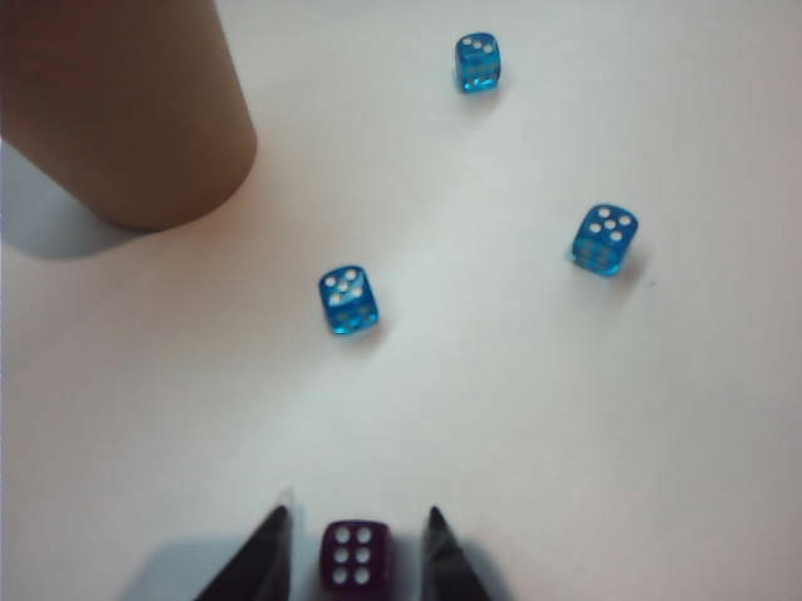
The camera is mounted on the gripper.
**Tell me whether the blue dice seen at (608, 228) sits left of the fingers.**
no

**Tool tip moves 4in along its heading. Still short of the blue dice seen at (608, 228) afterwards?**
no

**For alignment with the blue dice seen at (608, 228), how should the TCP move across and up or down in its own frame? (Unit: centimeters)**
Right: 5.3cm, up: 3.1cm.

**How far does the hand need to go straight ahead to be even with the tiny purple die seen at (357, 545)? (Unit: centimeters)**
About 0.6cm.

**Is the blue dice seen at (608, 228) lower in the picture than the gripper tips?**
No.

